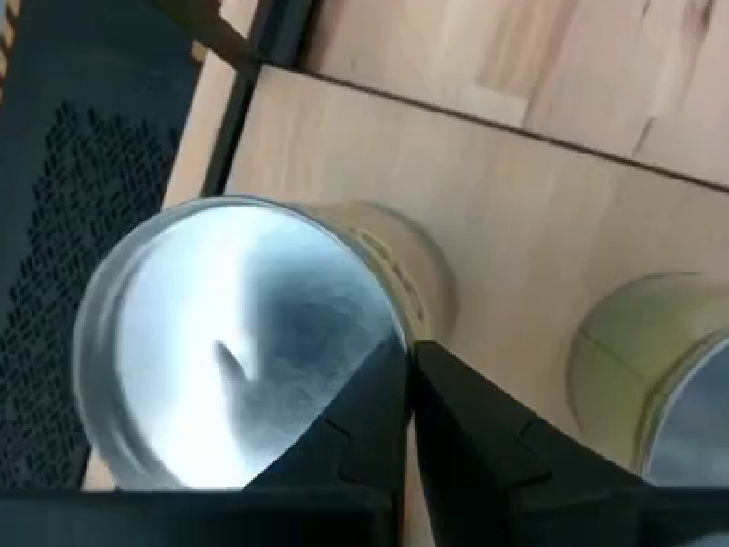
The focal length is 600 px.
How far apart are point 138,304 and point 218,410 in real space, point to point? -> 2.8 centimetres
Which one is more in the foreground, point 218,410 or point 495,536? -> Point 495,536
Which lies at the greater depth: point 577,75 or point 138,304? -> Point 577,75
Is point 657,508 less than 2 centimetres out from the lens? Reply YES or NO. -> NO
Estimate the true distance between point 452,216 and point 657,508. -> 16.3 centimetres
How far from the camera would you say point 607,272 is? -> 18.6 centimetres
How far is point 495,536 from point 607,272? -> 13.9 centimetres
